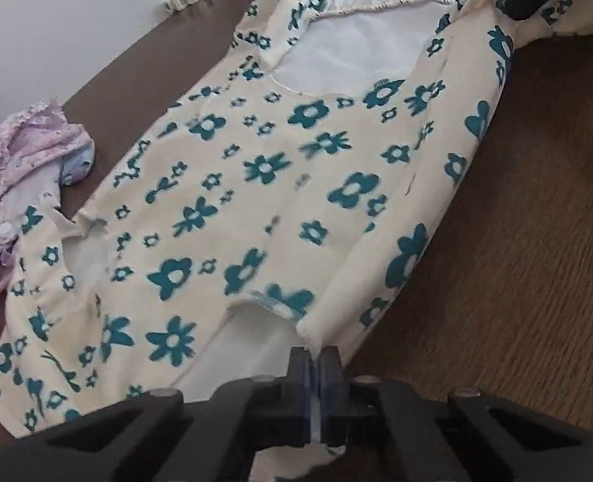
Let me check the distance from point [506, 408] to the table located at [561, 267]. 11.9 cm
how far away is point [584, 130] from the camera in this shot 21.5 cm
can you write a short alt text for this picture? a gripper reaches toward a printed piece of clothing spread out on a brown surface.
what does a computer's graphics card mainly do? it handles the work of rendering images and video for the screen.
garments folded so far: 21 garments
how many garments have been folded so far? 21 garments have been folded so far.
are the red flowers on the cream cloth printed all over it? the flowers are teal, not red.
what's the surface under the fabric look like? it's dark brown with a fine wood-grain look.
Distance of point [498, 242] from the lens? 19.8 cm
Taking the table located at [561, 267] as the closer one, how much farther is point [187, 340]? 5.1 cm
